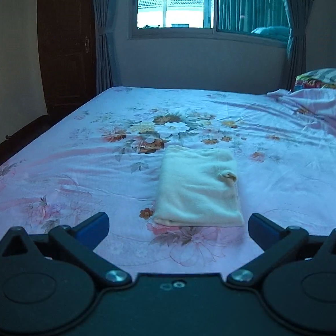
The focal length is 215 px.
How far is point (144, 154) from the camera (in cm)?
66.3
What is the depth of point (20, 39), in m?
1.642
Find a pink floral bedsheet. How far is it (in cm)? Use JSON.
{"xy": [300, 156], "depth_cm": 65.5}
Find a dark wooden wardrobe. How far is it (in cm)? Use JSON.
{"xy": [68, 41], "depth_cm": 188.8}
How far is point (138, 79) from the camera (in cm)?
206.4
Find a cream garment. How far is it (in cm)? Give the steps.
Position in the image: (199, 188)
Endpoints: (158, 185), (237, 188)
Span in pixels = √((237 − 158)² + (188 − 185)²) = 79 px
Actual span ≈ 18.0 cm
Depth = focal length × actual span / span in pixels = 215 × 18.0 / 79 = 49.0 cm
